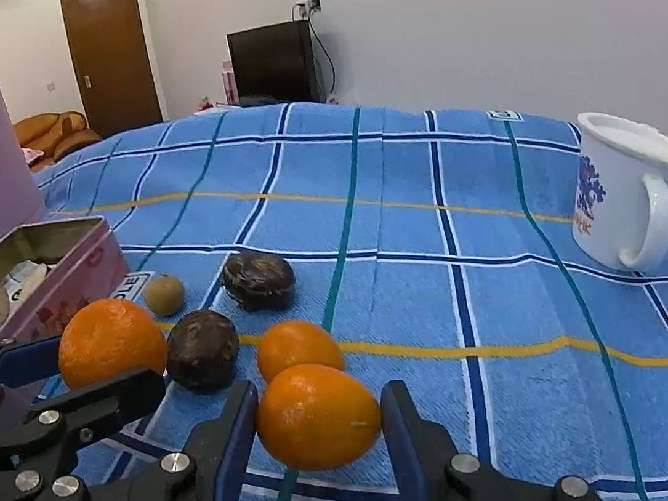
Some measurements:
Q: Going from the bottom of the image toward the top, which do you get to later: the smaller orange at (293, 342) or the white mug?
Options: the white mug | the smaller orange
A: the white mug
Q: To make space for a caption beside the white mug, away from the oval orange at (317, 417), should the image be padded on the right or left edge?
Options: left | right
A: right
Q: Suppose something hits the oval orange at (317, 417) on the side next to the white mug. Does the oval orange at (317, 417) move left or right in the image?
Options: left | right
A: left
Q: If a photographer sorted just the white mug and the oval orange at (317, 417) into near and far layers, would the white mug go in the foreground or the background?
Options: the foreground | the background
A: the background
